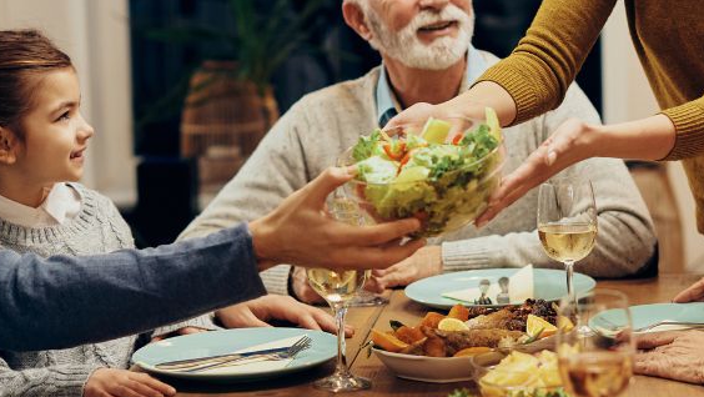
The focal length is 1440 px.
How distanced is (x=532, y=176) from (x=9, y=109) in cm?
80

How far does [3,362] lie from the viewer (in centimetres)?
206

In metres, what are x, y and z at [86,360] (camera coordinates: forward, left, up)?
(2.18, 0.39, -0.24)

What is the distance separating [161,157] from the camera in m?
4.53

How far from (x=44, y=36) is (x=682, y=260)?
9.44 ft

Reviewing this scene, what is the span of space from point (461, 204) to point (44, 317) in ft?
1.77

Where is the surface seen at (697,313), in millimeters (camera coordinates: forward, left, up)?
(2145, -518, -174)

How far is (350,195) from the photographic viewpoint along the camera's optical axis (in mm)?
1809

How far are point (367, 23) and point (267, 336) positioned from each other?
968 mm

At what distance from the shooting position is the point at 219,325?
236 centimetres

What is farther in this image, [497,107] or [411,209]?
[497,107]

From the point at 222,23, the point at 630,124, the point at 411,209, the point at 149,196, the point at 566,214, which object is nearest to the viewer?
the point at 411,209

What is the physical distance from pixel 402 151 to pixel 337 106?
115cm

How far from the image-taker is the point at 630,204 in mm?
2678

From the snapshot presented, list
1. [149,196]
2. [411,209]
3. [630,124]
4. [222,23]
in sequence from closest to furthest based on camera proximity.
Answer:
[411,209]
[630,124]
[149,196]
[222,23]

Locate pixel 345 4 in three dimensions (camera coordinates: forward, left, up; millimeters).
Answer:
(2997, 14, 405)

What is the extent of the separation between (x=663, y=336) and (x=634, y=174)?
101 inches

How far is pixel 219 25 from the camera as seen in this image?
5.34 metres

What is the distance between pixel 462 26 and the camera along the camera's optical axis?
2833 mm

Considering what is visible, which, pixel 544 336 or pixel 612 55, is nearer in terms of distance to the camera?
pixel 544 336

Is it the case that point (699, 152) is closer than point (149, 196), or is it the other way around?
point (699, 152)

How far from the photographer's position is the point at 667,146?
2084 millimetres

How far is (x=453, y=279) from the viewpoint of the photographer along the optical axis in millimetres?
2455
